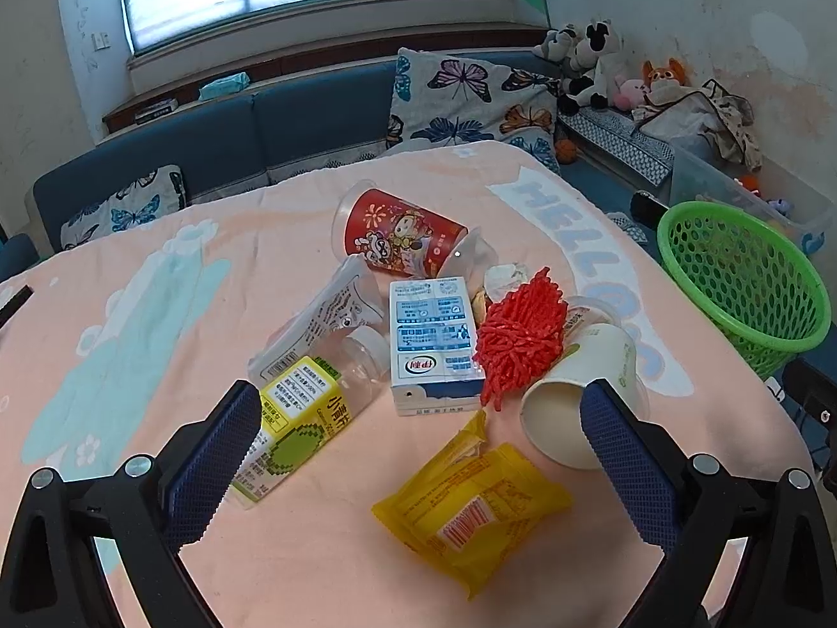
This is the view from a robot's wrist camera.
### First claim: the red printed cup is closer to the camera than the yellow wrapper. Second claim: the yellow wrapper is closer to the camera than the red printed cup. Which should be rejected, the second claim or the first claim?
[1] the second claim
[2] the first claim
2

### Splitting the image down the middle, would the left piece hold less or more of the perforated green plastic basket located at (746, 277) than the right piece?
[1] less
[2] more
1

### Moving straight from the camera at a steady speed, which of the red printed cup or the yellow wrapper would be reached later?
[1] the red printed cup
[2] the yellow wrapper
1

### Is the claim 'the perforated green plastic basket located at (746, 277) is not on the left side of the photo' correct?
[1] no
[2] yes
2

